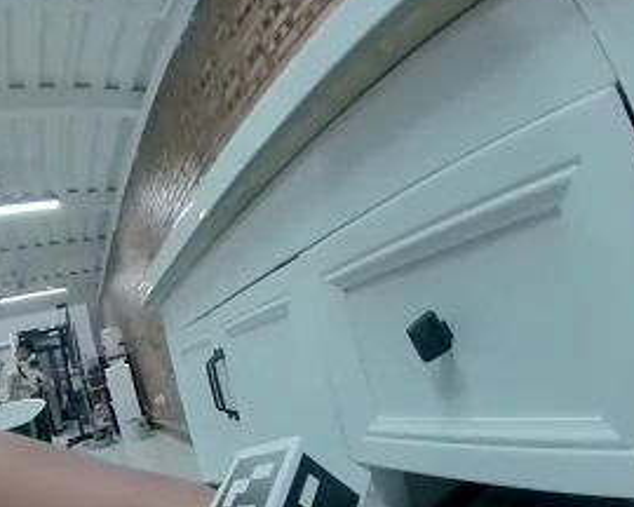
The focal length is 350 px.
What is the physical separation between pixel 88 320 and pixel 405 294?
4.804 m

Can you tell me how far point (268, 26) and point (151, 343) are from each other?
2.768 metres

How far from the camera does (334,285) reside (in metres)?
0.325

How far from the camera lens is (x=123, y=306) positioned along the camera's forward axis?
4107mm

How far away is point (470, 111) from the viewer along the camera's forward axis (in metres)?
0.219

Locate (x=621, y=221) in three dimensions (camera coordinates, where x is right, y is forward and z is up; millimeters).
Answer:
(151, 150, 25)

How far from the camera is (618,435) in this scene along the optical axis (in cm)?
14.0

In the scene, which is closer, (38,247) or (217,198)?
(217,198)

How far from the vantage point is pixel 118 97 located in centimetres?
273.1

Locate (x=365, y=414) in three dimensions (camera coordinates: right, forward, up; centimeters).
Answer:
(4.5, 30.2, -14.7)

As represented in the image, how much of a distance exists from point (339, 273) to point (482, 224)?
0.137 m

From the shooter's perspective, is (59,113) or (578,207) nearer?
(578,207)

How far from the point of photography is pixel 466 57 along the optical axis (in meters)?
0.219

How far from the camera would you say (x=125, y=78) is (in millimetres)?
2671

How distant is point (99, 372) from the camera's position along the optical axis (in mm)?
3665

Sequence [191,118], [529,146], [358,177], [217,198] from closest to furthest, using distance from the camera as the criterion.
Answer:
[529,146] < [358,177] < [217,198] < [191,118]

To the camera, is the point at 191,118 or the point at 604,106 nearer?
the point at 604,106

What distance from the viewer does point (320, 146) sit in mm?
338

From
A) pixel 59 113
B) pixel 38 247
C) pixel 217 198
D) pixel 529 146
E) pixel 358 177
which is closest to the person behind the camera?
pixel 529 146

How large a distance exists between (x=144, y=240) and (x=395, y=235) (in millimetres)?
3022

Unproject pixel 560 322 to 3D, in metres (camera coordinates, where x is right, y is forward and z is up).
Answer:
(0.138, 0.175, -0.033)

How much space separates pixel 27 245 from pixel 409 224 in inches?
208.21
